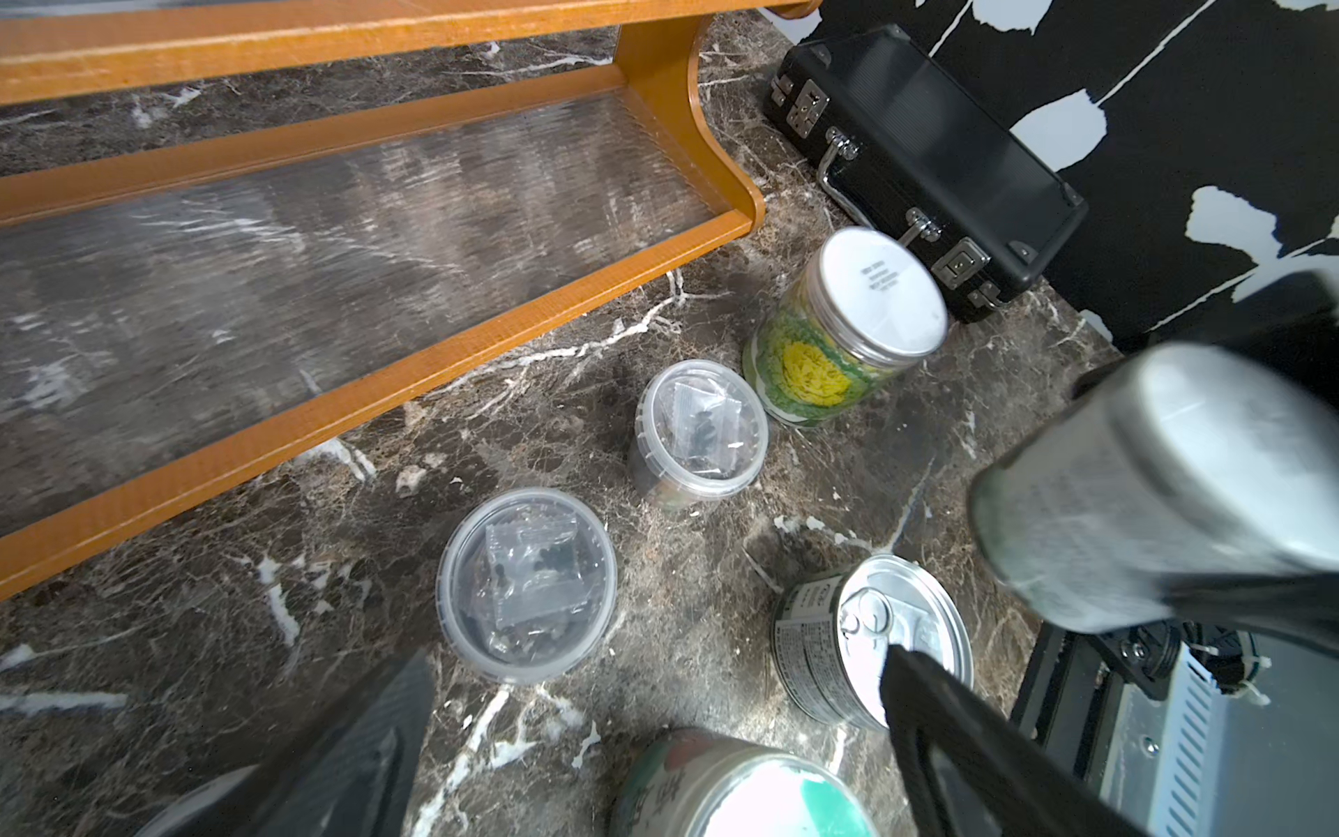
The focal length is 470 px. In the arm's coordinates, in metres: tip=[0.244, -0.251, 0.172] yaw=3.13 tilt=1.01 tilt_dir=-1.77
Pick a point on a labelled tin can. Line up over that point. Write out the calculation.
Labelled tin can: pixel (708, 786)
Going straight down, the gripper lands at: (564, 680)
Error right in the picture ≈ 0.042 m
Error up in the picture ≈ -0.031 m
Picture right, in the arm's axes = (cos(yaw), sin(yaw)) = (cos(3.13), sin(3.13)) = (-1.000, 0.012)
Picture up, in the arm's axes = (-sin(yaw), cos(yaw)) = (-0.012, -1.000)
Move = error right × picture right + error up × picture up = 0.042 × (-1.000, 0.012) + (-0.031) × (-0.012, -1.000) = (-0.042, 0.032) m
New position = tip + move = (0.244, -0.251) + (-0.042, 0.032) = (0.202, -0.219) m
Length of the move = √((-0.042)² + 0.032²) = 0.053 m
Lined up already (within 0.02 m)? 0.053 ≥ 0.02, so no
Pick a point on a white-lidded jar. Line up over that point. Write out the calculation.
White-lidded jar: pixel (699, 428)
Going straight down, the gripper lands at: (564, 680)
Error right in the picture ≈ 0.052 m
Error up in the picture ≈ 0.106 m
Picture right, in the arm's axes = (cos(yaw), sin(yaw)) = (cos(3.13), sin(3.13)) = (-1.000, 0.012)
Picture up, in the arm's axes = (-sin(yaw), cos(yaw)) = (-0.012, -1.000)
Move = error right × picture right + error up × picture up = 0.052 × (-1.000, 0.012) + 0.106 × (-0.012, -1.000) = (-0.053, -0.105) m
New position = tip + move = (0.244, -0.251) + (-0.053, -0.105) = (0.191, -0.356) m
Length of the move = √((-0.053)² + (-0.105)²) = 0.118 m
Lined up already (within 0.02 m)? 0.118 ≥ 0.02, so no
